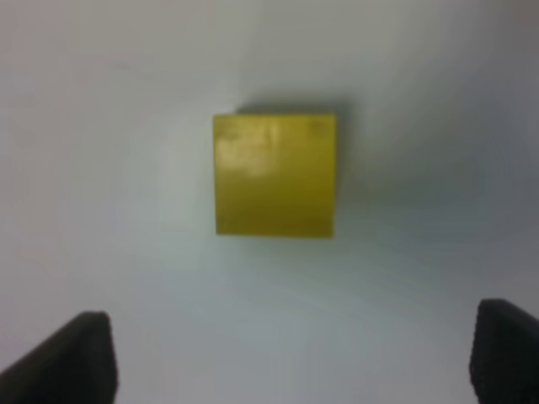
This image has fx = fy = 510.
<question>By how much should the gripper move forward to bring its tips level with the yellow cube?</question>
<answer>0.057 m.</answer>
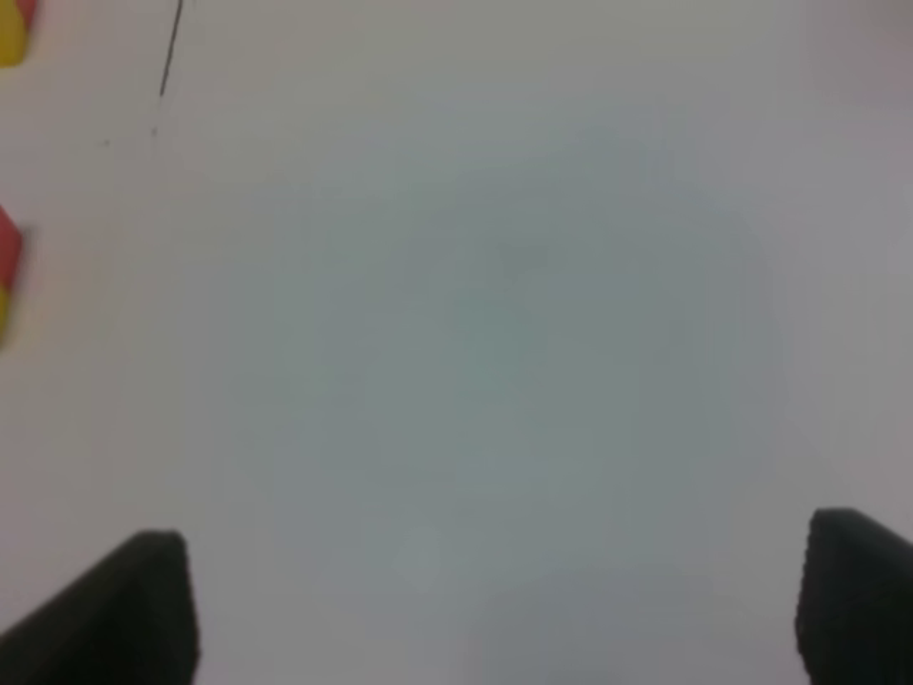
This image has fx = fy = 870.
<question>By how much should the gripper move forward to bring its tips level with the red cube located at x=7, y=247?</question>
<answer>0.354 m.</answer>
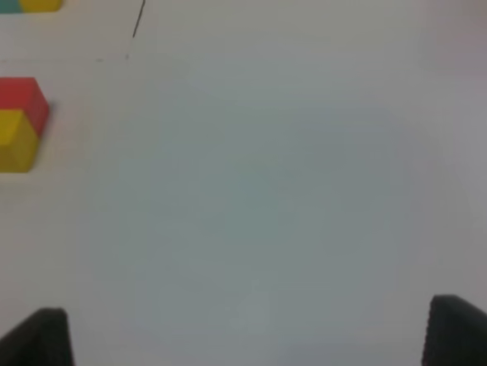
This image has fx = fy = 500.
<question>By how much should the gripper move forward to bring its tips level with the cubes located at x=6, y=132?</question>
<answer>0.324 m.</answer>
